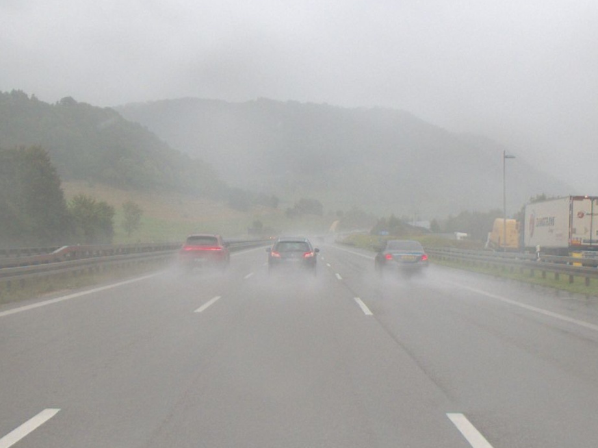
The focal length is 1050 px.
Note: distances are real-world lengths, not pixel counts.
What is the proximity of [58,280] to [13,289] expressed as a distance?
531cm

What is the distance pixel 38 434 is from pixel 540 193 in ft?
185

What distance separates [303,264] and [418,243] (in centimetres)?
499

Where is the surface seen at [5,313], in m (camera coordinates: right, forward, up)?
(-5.75, 20.68, -1.67)

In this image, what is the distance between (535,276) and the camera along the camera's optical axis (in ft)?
129

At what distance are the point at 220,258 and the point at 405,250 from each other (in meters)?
7.94

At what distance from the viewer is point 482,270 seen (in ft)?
158

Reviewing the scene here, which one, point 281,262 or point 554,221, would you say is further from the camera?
point 554,221

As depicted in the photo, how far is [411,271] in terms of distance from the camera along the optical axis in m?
38.9

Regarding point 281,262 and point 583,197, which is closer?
point 281,262

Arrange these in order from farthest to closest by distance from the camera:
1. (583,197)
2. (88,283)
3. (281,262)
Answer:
(583,197)
(281,262)
(88,283)

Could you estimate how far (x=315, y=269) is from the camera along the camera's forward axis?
36.6 metres

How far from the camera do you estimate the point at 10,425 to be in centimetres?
856

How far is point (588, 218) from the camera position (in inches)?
2412

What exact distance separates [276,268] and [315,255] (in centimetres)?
144

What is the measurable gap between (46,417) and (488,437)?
368 centimetres

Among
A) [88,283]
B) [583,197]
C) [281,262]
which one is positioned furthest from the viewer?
[583,197]

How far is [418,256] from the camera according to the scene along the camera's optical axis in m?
38.8

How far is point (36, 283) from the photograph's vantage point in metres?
28.4

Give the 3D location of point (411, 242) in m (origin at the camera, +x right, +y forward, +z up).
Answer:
(4.16, 38.71, -0.66)

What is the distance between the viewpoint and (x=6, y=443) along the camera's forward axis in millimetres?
7690

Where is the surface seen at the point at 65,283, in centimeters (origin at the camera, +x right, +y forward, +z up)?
(-695, 3148, -170)
